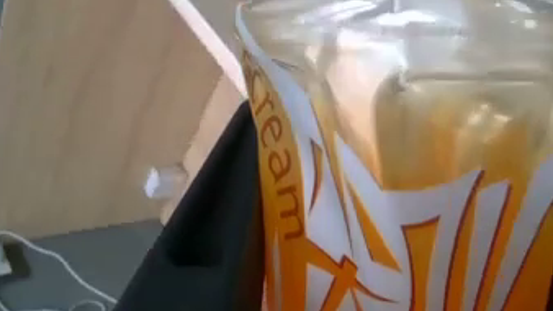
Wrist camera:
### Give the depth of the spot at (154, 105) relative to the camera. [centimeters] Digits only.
133.3

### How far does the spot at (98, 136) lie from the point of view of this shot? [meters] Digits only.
1.324

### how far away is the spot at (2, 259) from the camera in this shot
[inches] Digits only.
55.3

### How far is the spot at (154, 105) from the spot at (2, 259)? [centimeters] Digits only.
51.6

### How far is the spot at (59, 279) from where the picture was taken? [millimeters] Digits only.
1425

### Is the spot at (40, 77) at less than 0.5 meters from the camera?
Nope

